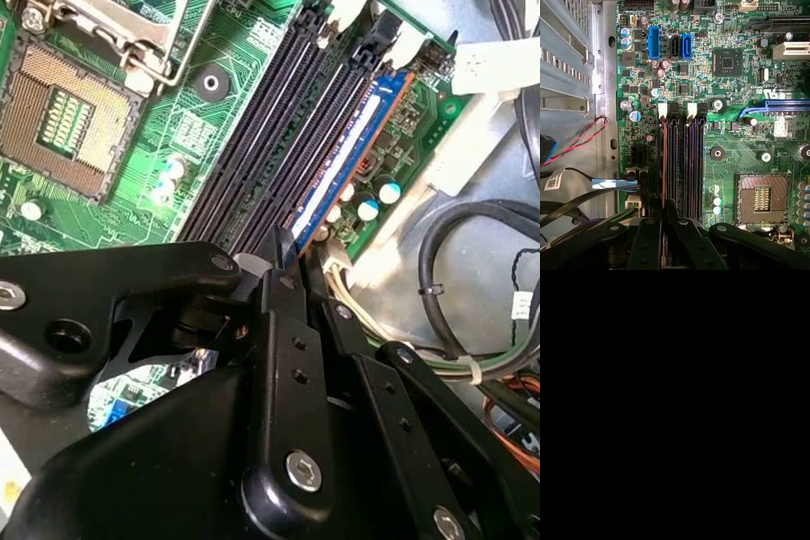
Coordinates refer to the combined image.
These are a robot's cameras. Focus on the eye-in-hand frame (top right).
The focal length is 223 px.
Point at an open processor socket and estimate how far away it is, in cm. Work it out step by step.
Position in the image: (763, 194)
Edges: (737, 199), (787, 199)
Apparent size = 787 − 737 = 50 px
Actual size ≈ 4.1 cm
Distance from the camera = focal length × actual size ÷ apparent size = 223 × 4.1 ÷ 50 = 18.3 cm
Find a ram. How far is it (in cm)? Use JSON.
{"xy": [664, 163], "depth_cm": 16.8}
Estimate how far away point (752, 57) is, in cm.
17.3
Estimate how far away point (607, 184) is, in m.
0.166
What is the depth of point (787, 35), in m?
0.161
